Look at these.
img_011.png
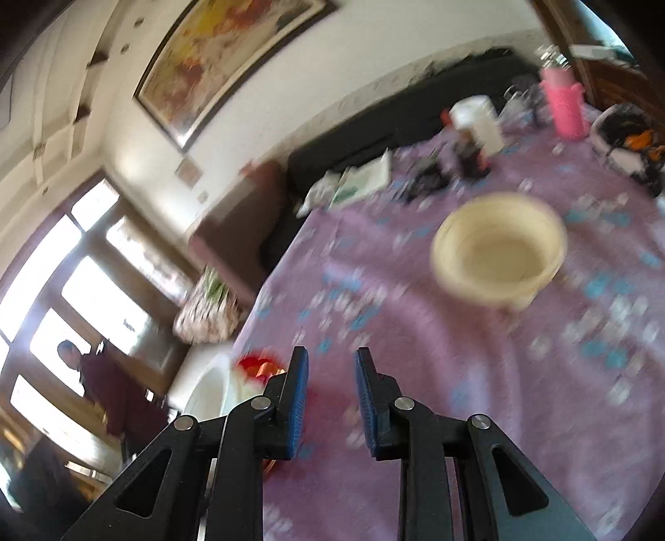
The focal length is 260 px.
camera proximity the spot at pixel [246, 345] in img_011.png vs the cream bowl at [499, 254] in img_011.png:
The cream bowl at [499, 254] in img_011.png.
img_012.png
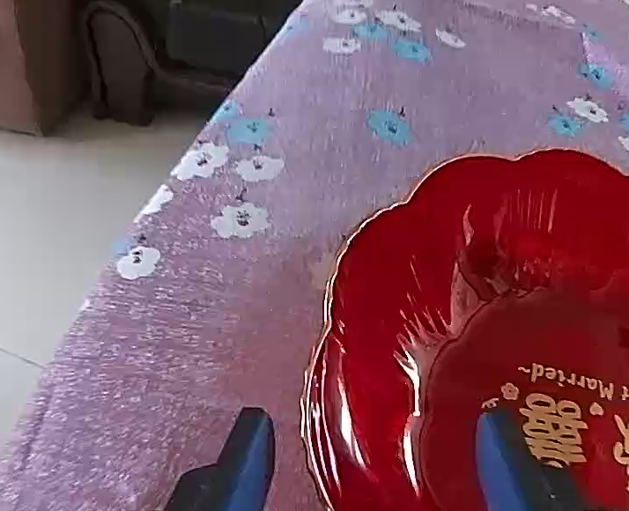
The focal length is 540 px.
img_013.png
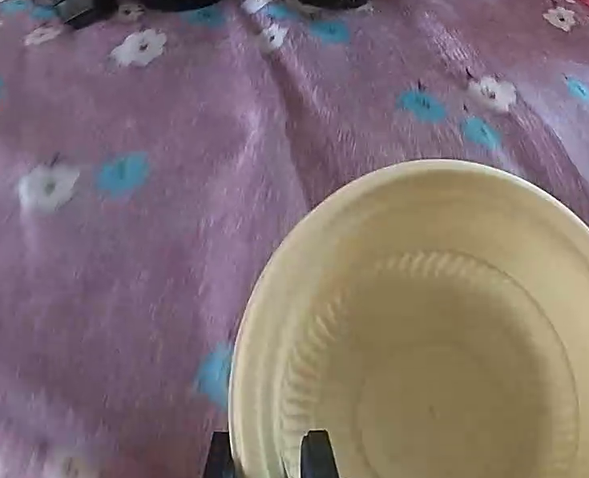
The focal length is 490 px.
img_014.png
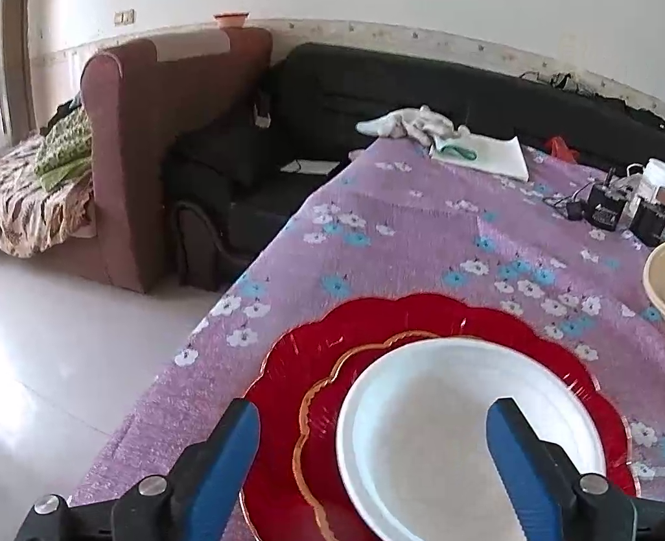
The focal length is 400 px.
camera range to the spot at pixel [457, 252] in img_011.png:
26.8 centimeters.
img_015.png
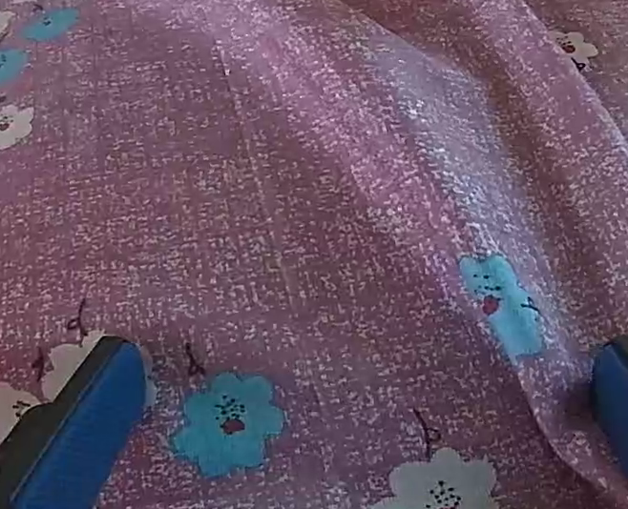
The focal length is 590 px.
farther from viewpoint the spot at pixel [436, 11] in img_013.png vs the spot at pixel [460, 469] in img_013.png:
The spot at pixel [436, 11] in img_013.png.
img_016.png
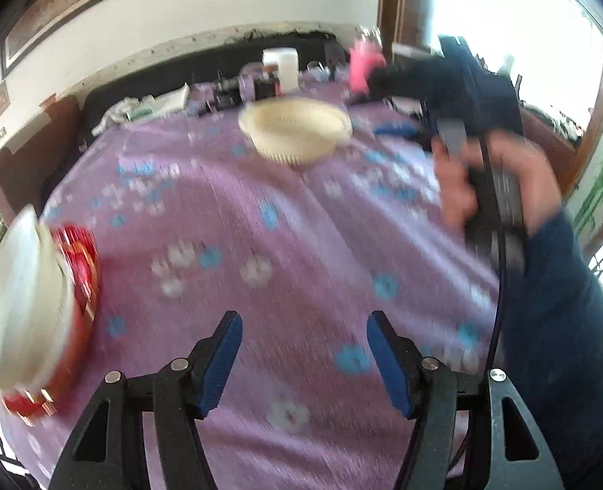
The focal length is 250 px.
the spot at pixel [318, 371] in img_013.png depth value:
14.9 centimeters.
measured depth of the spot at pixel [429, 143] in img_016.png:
22.5 centimeters.
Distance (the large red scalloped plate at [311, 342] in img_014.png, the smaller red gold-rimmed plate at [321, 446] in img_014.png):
6.0 centimeters.
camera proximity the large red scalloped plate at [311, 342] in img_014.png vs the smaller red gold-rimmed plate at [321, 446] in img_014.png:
The smaller red gold-rimmed plate.
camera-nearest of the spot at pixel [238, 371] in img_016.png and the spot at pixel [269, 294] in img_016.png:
The spot at pixel [238, 371] in img_016.png.
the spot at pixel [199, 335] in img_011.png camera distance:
227.1 centimeters.
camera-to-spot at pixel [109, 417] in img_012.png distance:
15.4 centimeters.
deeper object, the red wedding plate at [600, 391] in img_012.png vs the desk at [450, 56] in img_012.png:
The desk.
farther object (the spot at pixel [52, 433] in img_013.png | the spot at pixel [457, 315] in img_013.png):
The spot at pixel [457, 315] in img_013.png.
